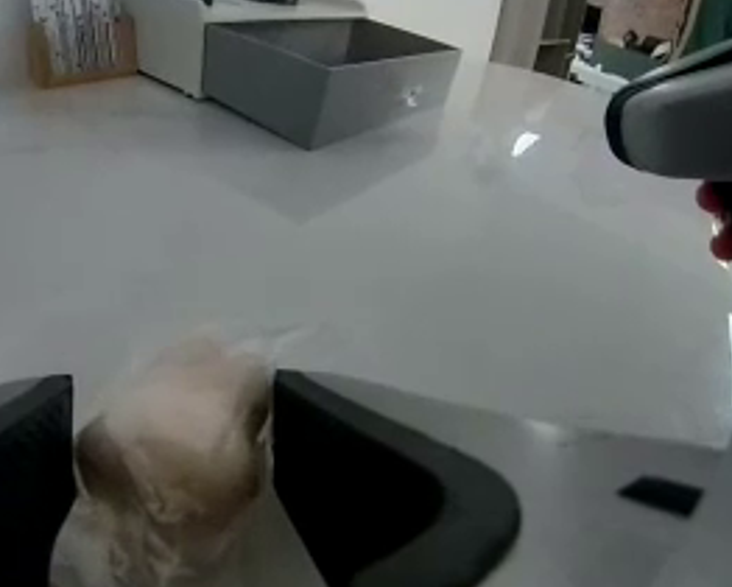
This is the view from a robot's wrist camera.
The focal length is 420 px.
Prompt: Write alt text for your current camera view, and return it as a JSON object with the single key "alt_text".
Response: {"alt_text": "A gripper's black fingers around a pale item in clear plastic, above a shiny white surface with an open grey drawer at the back."}

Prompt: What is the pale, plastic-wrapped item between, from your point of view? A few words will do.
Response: Your two black gripper fingers

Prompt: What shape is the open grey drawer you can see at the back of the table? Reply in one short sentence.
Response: It is a rectangular box shape with an open top.

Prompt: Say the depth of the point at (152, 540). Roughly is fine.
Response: It's about 3 in away.

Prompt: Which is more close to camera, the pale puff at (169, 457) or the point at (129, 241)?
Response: The pale puff at (169, 457) is closer to the camera.

